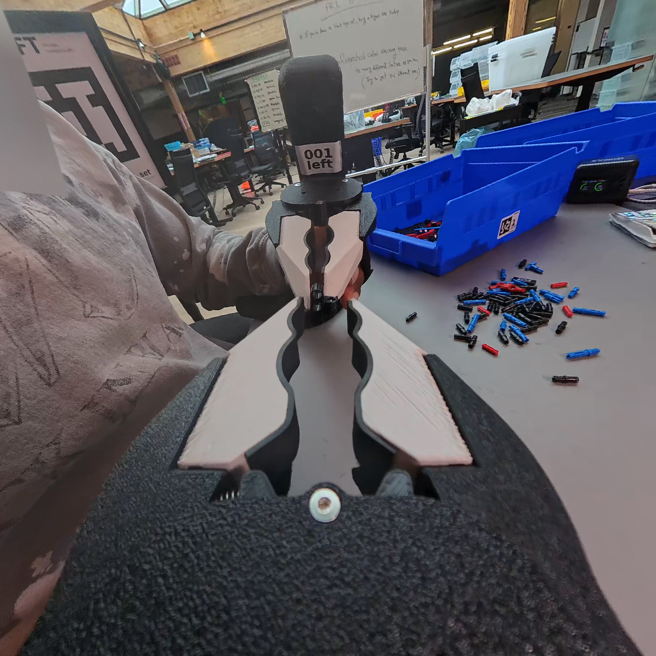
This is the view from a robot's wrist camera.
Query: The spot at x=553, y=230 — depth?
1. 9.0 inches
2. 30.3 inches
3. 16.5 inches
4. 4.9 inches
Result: 3
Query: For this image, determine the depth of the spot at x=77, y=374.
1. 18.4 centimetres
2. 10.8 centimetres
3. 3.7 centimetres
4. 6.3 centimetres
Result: 1
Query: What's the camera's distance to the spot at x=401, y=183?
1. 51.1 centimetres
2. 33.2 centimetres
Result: 1
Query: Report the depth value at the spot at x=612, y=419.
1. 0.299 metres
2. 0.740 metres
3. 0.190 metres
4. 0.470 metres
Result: 3
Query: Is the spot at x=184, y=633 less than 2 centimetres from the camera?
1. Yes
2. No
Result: 2
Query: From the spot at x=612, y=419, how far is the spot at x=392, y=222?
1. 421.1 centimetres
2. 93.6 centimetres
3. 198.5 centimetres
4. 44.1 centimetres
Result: 4
